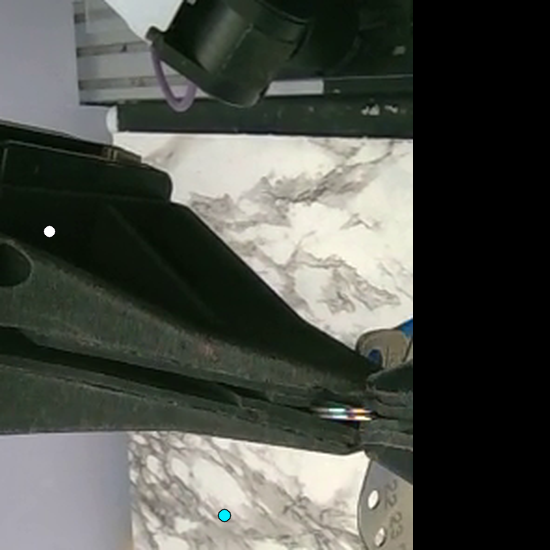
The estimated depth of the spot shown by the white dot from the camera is 162 mm.
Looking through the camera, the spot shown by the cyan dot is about 704 mm away.
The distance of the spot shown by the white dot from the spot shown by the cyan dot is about 598 mm.
